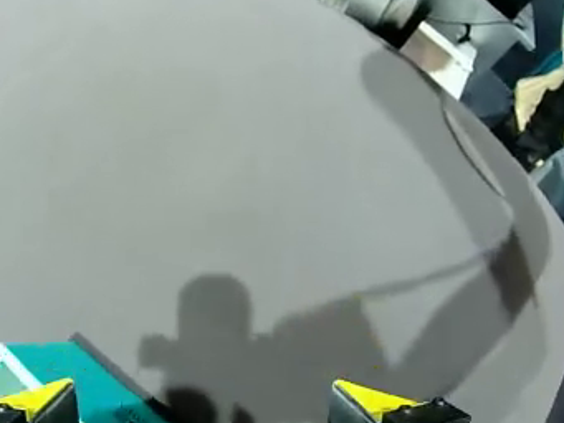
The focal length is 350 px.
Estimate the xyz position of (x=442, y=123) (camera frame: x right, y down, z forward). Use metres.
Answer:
(0.250, -0.141, 0.490)

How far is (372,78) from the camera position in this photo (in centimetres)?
48.3

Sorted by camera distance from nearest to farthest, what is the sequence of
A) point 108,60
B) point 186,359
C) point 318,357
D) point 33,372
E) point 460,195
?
point 33,372 → point 186,359 → point 318,357 → point 108,60 → point 460,195

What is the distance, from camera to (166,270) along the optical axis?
324 millimetres

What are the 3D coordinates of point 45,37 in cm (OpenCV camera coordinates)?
(-33.3, -28.1, 39.1)

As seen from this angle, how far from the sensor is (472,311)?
15.68 inches

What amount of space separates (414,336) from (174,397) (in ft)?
0.89

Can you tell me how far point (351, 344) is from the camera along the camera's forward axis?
0.34 m

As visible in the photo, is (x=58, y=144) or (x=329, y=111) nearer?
(x=58, y=144)

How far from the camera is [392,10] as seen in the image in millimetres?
792

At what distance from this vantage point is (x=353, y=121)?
0.44 meters

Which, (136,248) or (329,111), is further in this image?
(329,111)

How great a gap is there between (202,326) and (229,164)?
175 millimetres

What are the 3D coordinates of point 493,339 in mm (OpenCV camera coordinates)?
(300, 159, 396)

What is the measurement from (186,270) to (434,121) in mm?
413

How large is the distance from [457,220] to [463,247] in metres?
0.04

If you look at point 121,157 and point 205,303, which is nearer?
point 205,303

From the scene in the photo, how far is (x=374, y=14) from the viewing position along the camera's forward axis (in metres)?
0.81

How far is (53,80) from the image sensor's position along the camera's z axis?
368 millimetres

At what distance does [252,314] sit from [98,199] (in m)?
0.20

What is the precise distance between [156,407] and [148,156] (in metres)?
0.26

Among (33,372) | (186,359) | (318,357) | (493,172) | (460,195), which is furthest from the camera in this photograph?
(493,172)

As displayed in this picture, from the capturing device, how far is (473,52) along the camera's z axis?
1009 mm
